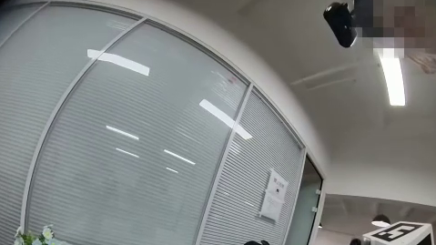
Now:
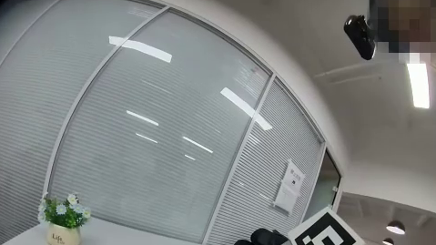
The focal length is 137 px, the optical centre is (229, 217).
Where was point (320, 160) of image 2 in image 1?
[302, 166]
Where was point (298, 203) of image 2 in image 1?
[283, 210]
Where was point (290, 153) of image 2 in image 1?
[272, 161]
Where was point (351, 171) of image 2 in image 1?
[333, 173]
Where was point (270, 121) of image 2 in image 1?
[250, 131]
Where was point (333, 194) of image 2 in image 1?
[317, 197]
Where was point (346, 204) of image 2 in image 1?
[330, 204]
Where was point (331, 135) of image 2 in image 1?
[311, 140]
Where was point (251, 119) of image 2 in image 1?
[231, 130]
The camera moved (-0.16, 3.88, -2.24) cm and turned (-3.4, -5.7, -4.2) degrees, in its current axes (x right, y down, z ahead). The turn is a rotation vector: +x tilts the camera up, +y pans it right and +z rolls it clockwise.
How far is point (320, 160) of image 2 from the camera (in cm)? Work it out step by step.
Same point in image 1: (302, 166)
Lens distortion: too large to triangulate
Estimated depth ≈ 154.6 cm
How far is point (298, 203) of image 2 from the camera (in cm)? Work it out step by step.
Same point in image 1: (283, 210)
Lens distortion: small
With the camera's turn undone = (283, 210) rotated by (3.4, 5.7, 4.2) degrees = (300, 206)
Disparity in y = 206 - 203 = 3 px, too small to triangulate
Estimated depth ≈ 152.1 cm
